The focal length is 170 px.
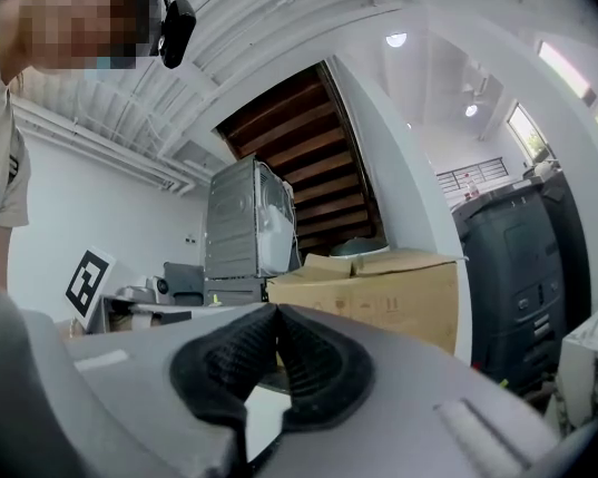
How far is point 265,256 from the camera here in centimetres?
96.7

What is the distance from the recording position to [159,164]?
172.3 centimetres

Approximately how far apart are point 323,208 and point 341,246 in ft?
3.073

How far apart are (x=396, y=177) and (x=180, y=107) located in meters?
2.181

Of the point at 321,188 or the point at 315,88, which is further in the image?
the point at 321,188

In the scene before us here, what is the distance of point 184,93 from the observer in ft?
3.644

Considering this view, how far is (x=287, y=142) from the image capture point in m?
1.692

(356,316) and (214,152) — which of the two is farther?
(214,152)

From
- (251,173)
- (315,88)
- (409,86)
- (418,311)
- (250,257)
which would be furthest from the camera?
(409,86)

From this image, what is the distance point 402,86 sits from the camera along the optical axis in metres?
3.706

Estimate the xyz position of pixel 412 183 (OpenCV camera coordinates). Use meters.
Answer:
(0.483, -0.222, 0.625)

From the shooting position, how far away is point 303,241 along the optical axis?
2754mm

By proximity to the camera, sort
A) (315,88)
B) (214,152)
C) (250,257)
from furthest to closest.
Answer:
(214,152) → (315,88) → (250,257)

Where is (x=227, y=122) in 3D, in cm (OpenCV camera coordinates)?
(-83.2, -139.9, 161.7)

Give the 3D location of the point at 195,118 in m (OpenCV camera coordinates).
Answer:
(-1.022, -1.204, 1.245)

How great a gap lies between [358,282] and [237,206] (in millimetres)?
919

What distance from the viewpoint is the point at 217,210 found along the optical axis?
1150 mm

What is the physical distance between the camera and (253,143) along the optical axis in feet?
5.672

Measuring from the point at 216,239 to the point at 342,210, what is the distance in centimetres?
164.3

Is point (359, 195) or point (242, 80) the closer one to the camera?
point (242, 80)

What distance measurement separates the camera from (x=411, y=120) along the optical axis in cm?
509.8

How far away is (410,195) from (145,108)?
2383 millimetres

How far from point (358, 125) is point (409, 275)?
6.041 ft
